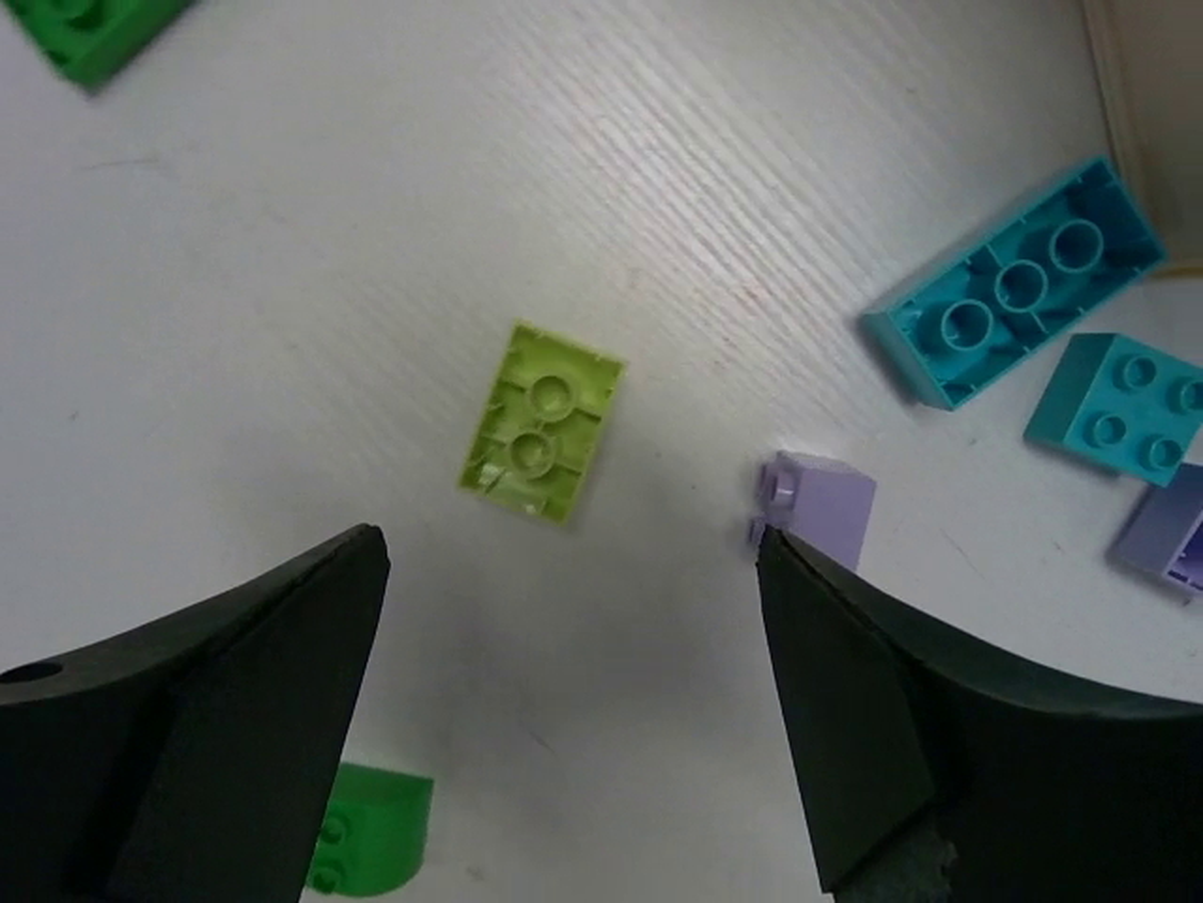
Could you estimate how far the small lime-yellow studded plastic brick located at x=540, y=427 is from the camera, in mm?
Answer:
~195 millimetres
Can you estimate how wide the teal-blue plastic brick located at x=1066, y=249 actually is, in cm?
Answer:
~3.2 centimetres
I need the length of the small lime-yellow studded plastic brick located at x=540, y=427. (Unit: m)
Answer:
~0.046 metres
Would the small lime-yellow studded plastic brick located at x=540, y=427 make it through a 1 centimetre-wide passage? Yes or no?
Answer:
no
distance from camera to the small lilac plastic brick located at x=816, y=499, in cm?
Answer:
~18.5 centimetres
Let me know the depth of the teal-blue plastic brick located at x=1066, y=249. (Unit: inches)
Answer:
~7.4 inches
